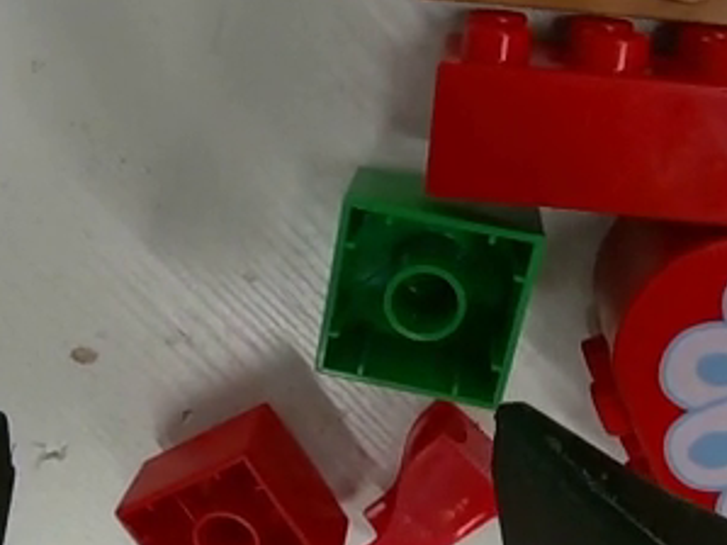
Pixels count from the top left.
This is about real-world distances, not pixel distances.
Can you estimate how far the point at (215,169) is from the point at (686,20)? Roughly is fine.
About 8 cm.

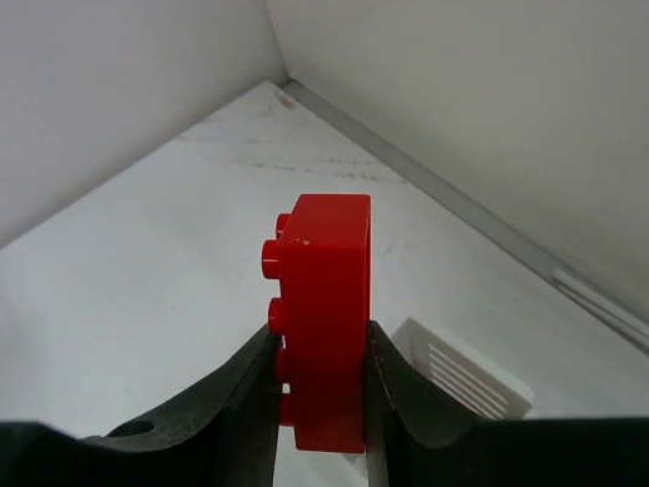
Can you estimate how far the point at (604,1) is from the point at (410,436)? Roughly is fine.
About 26 cm.

